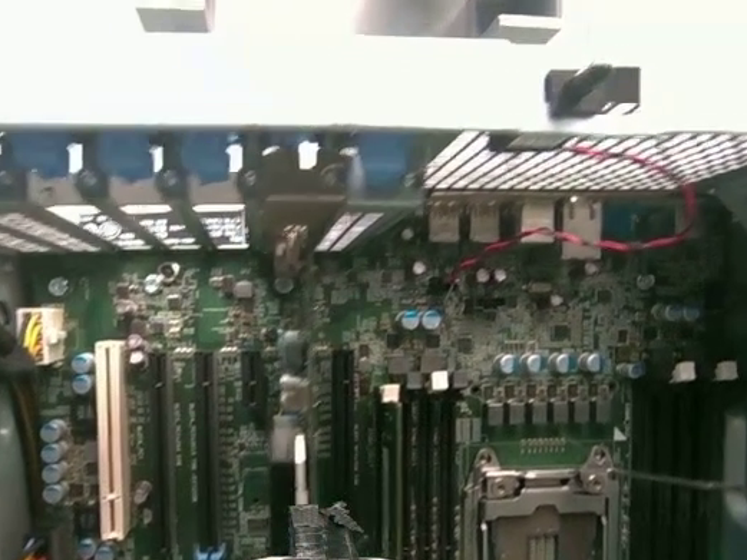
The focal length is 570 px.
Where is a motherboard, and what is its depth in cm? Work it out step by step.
Position in the image: (456, 407)
Edges: (42, 406), (631, 413)
Span in pixels = √((631 − 42)² + (413 − 406)²) = 589 px
True span ≈ 27.3 cm
Distance = focal length × true span / span in pixels = 570 × 27.3 / 589 = 26.4 cm
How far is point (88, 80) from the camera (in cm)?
10.1
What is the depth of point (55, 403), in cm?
25.0
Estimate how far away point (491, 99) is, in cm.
10.6
